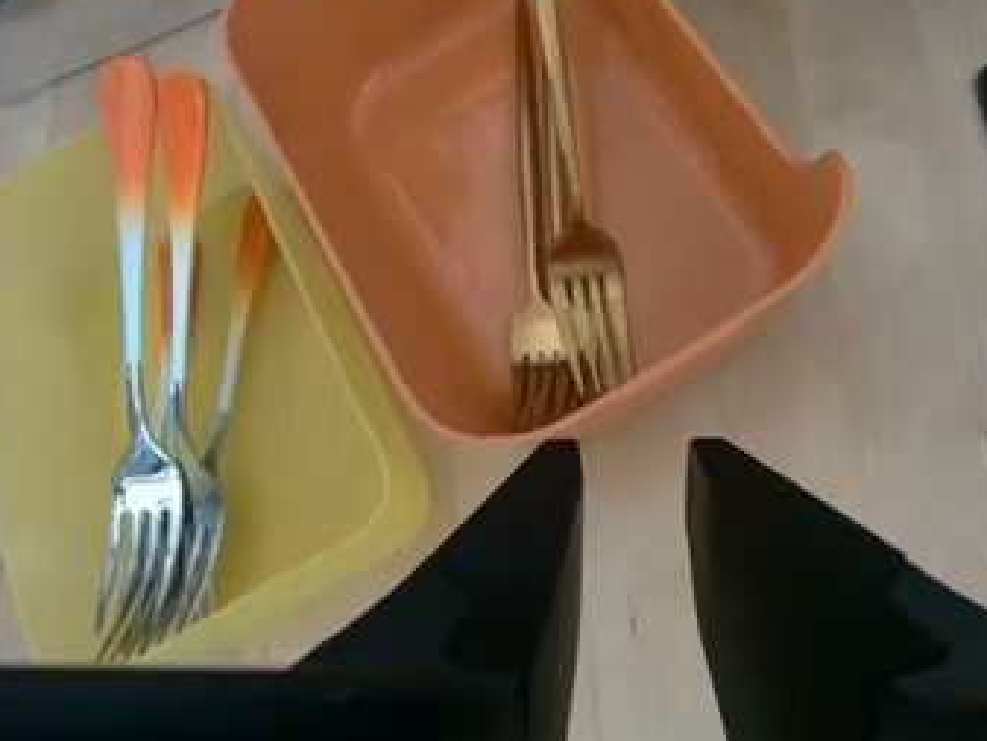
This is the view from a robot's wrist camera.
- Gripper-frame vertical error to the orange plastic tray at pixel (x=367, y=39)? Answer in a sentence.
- On the wrist cam picture, the orange plastic tray at pixel (x=367, y=39) is away from where the fingers aim, vertically, by 0.028 meters up.
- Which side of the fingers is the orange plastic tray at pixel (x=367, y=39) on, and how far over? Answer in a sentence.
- Centering the tool tip on the orange plastic tray at pixel (x=367, y=39) calls for a sideways translation of 0.081 meters to the left.
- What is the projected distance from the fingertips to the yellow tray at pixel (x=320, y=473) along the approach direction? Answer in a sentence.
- In the gripper's forward direction, the gap from the tips to the yellow tray at pixel (x=320, y=473) measures 0.217 meters.
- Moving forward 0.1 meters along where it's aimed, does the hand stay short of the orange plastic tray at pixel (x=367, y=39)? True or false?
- true
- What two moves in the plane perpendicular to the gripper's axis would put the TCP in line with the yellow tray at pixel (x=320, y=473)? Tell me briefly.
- Go 0.094 meters to the left and 0.123 meters down.
